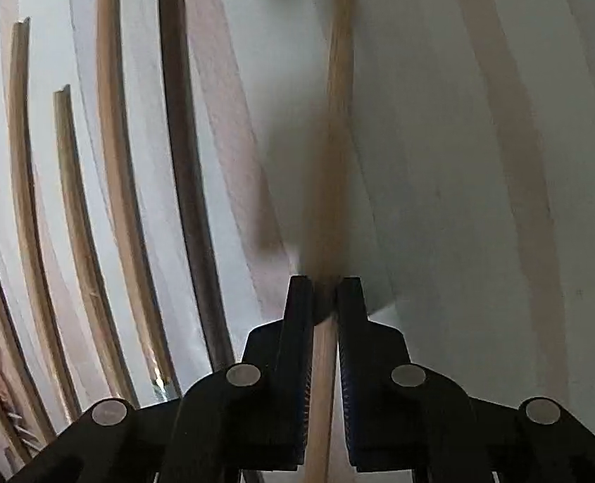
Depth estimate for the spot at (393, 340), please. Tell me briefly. It's roughly 9.3 cm from the lens.
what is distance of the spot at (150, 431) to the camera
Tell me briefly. That's 7.0 cm.
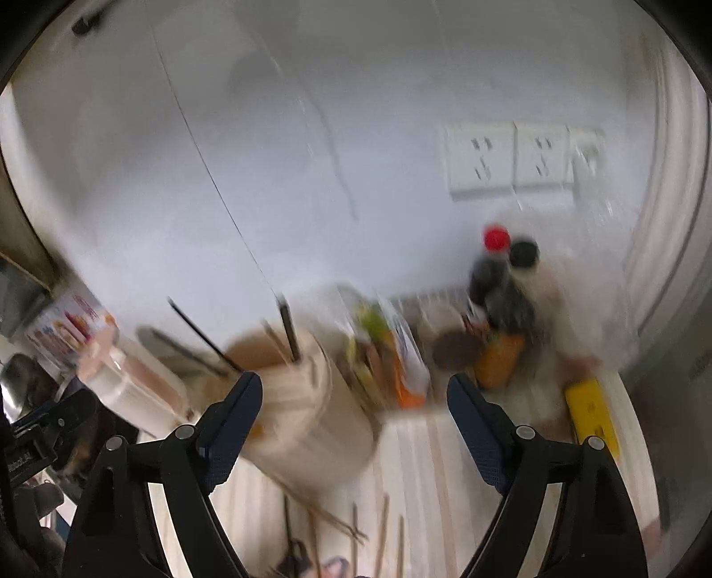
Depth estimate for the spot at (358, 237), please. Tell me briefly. It's roughly 33.1 cm from the lens.
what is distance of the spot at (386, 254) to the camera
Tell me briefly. That's 35.2 cm.
